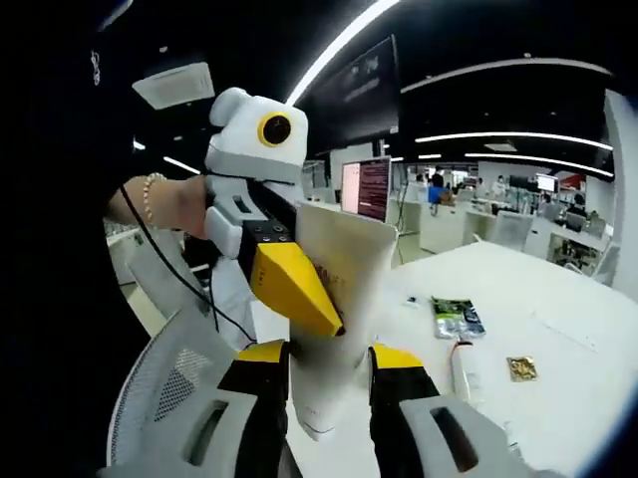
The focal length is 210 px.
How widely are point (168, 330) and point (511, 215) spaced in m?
2.010

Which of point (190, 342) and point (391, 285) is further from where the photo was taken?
point (391, 285)

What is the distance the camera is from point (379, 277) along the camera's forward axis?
0.265ft

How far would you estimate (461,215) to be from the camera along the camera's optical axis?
90.59 inches

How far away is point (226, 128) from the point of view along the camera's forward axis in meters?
0.120

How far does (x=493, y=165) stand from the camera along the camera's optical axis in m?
4.141

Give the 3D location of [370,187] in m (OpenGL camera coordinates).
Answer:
(0.143, 0.227, -0.757)

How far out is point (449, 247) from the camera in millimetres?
2596

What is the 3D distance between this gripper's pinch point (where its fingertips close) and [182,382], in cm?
19.4

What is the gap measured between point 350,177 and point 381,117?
0.377 metres

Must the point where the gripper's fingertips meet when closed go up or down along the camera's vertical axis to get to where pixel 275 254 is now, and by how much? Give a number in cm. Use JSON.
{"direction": "up", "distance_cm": 5.3}

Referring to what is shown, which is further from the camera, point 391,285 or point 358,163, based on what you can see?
point 358,163

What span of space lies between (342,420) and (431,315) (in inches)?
12.53

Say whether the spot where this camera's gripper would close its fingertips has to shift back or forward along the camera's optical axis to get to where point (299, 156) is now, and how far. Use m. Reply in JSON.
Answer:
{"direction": "forward", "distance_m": 0.032}

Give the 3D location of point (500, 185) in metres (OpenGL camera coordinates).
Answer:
(4.509, 1.679, -4.112)

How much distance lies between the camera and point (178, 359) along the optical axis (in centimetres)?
16.2

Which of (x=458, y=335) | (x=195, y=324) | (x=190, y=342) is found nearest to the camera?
(x=190, y=342)

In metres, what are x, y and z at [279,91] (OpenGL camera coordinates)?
(-0.909, 2.724, -2.813)

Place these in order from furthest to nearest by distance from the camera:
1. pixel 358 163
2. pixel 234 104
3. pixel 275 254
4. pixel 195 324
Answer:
pixel 358 163 > pixel 195 324 > pixel 234 104 > pixel 275 254

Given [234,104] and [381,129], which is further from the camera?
[381,129]

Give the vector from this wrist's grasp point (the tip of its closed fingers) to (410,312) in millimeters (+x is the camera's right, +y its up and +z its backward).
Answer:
(173, -96, -331)

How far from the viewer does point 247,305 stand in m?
0.661

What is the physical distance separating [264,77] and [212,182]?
348.4cm

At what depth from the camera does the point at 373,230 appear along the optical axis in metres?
0.075

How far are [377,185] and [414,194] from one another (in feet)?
9.803

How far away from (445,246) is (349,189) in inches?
91.69

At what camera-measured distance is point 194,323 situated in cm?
22.2
